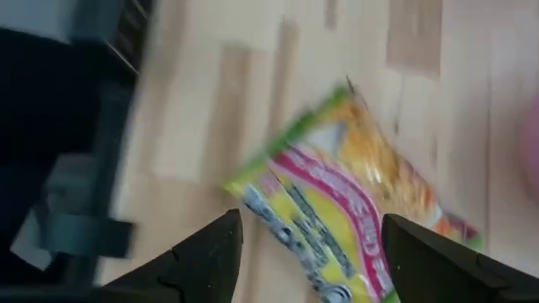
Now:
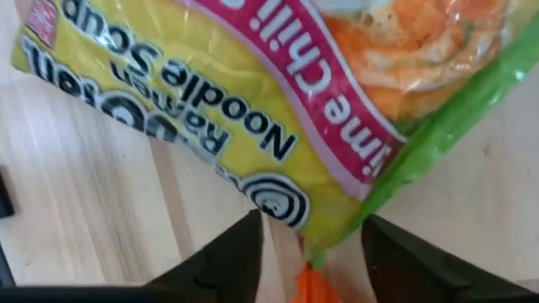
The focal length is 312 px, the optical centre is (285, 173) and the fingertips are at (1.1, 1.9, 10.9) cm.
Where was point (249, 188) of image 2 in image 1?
[328, 288]
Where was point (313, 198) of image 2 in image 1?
[356, 300]
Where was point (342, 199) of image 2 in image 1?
out of view
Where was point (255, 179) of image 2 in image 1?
[334, 285]
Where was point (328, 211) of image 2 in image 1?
out of view
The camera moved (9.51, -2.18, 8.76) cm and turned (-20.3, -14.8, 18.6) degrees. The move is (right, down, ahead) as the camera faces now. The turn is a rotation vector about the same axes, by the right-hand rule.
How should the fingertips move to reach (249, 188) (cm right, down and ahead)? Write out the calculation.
Same point in image 1: (328, 288)
Lens distortion: small
With the camera's turn undone = (328, 288) rotated by (20.3, 14.8, -18.6) degrees = (428, 145)
Shift in x = 428 - 249 = 179 px
Pixels from centre = 428 - 285 = 143 px
Depth = (focal length · move right - pixels from centre · move ahead) / shift = (312 · 9.51 - 143 · 8.76) / 179 = (2967.12 - 1252.68) / 179 = 1714.44 / 179 = 9.6 cm
Right of the camera = (x - centre x) · depth / focal length = (249 - 285) · 9.6 / 312 = -1.1 cm
Down from the camera = (y - centre y) · depth / focal length = (188 - 173) · 9.6 / 312 = 0.5 cm
Offset = (right, down, depth) - fingertips = (-1.1, 0.5, 9.6) - (1.1, 1.9, 10.9) = (-2.2, -1.4, -1.3) cm
If I closed now, would that point be between the fingertips? maybe
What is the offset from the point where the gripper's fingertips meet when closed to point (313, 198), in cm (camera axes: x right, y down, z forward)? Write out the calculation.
Same point in image 1: (356, 300)
Lens distortion: small
With the camera's turn undone = (356, 300) rotated by (20.3, 14.8, -18.6) degrees = (461, 148)
Shift in x = 461 - 313 = 148 px
Pixels from centre = 461 - 285 = 176 px
Depth = (focal length · move right - pixels from centre · move ahead) / shift = (312 · 9.51 - 176 · 8.76) / 148 = (2967.12 - 1541.76) / 148 = 1425.36 / 148 = 9.6 cm
Right of the camera = (x - centre x) · depth / focal length = (313 - 285) · 9.6 / 312 = 0.9 cm
Down from the camera = (y - centre y) · depth / focal length = (198 - 173) · 9.6 / 312 = 0.8 cm
Offset = (right, down, depth) - fingertips = (0.9, 0.8, 9.6) - (1.1, 1.9, 10.9) = (-0.2, -1.1, -1.3) cm
If I closed now, would that point be between the fingertips? maybe
